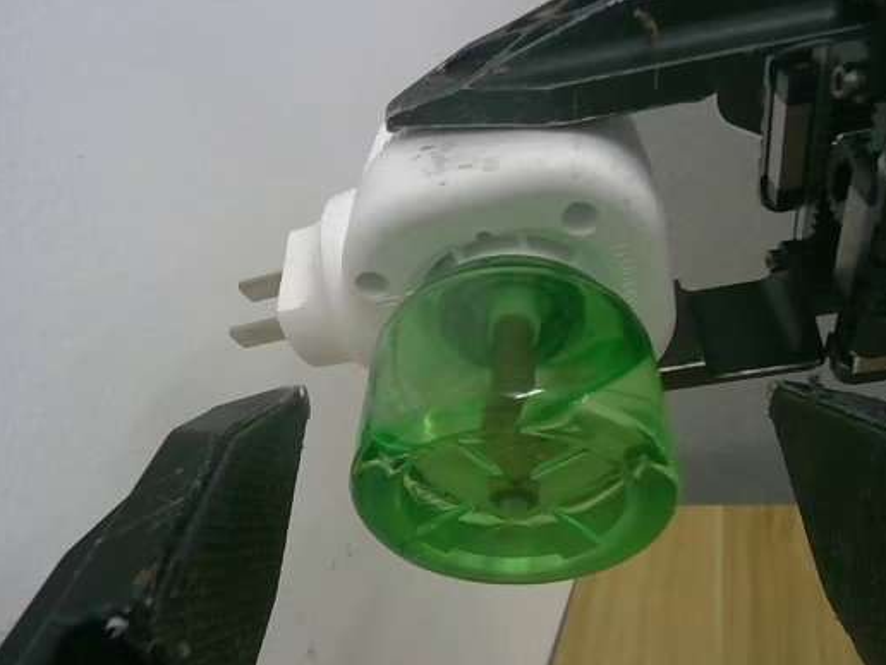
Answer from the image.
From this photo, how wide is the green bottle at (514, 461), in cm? About 4.0 centimeters.
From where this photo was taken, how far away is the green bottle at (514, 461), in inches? About 3.5 inches.
